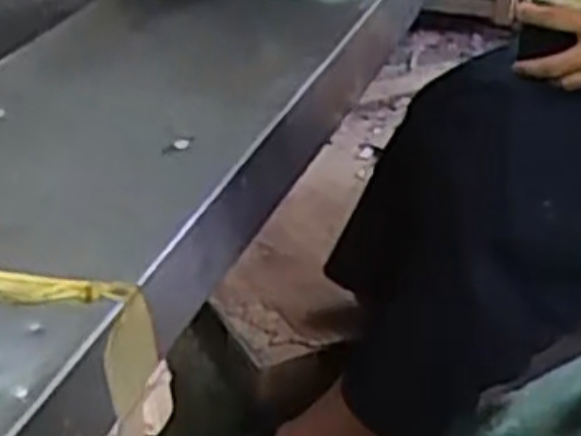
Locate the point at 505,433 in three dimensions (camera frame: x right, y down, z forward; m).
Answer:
(0.286, 0.285, 1.395)

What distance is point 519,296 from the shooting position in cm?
96.8

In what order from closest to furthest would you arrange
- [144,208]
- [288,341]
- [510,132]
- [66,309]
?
[66,309] < [144,208] < [510,132] < [288,341]

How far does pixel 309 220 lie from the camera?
168.9 cm

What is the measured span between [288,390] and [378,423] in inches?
13.00

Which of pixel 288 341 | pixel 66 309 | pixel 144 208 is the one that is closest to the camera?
pixel 66 309

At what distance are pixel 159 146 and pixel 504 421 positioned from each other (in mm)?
884

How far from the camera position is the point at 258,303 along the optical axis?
4.803 ft

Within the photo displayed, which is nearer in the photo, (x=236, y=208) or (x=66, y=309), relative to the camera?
(x=66, y=309)

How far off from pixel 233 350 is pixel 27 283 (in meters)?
0.929

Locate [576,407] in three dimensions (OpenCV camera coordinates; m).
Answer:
(0.408, 0.269, 1.492)

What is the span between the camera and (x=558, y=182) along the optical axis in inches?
37.99

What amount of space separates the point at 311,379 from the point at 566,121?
551 mm

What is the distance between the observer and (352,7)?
0.879 metres

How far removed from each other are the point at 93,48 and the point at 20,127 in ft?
0.410

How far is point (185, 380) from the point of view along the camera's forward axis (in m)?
1.503

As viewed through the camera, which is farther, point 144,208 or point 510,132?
point 510,132

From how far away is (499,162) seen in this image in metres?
1.028

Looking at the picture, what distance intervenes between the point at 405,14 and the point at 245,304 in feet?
1.820

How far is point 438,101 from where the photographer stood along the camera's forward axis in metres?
1.073

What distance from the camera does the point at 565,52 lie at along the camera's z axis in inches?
38.39

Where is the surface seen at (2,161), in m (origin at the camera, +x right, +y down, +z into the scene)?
(-0.179, -0.036, 0.651)
